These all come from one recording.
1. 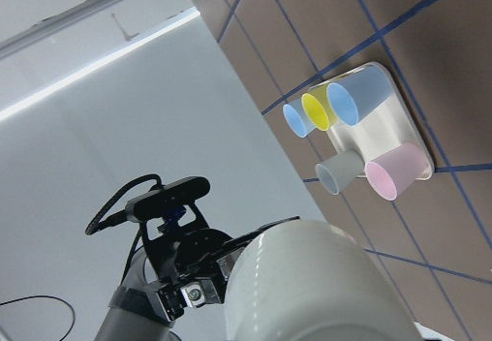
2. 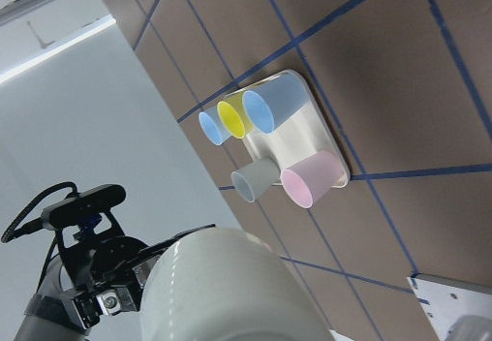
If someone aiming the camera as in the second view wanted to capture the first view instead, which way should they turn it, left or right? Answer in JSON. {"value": "left"}
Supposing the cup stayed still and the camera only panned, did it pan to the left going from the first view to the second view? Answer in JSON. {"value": "no"}
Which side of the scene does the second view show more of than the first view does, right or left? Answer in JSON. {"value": "right"}
